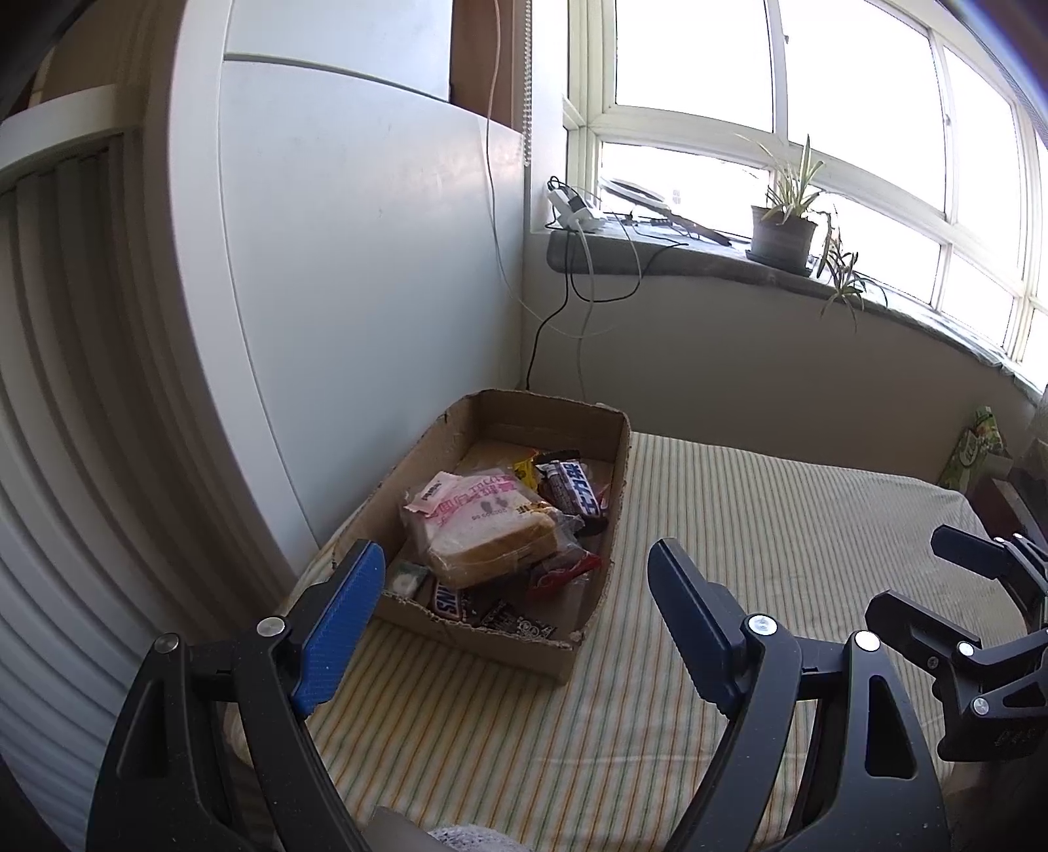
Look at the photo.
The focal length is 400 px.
To check whether a tray fits between them, you run a ruler from the potted plant toward the dark blue candy bar. Which way in the picture does it point, right or left?
left
Suppose the picture is drawn on a screen starting at its top row. Which shows up first, the potted plant or the dark blue candy bar?
the potted plant
After a quarter turn to the right, which edge would the potted plant be closer to, the bottom or top?
bottom
If the picture were flipped upside down, would the potted plant be above the dark blue candy bar?
no
Does `assert z(the dark blue candy bar) <= z(the potted plant)` pass, with z the distance along the camera's optical axis?
yes
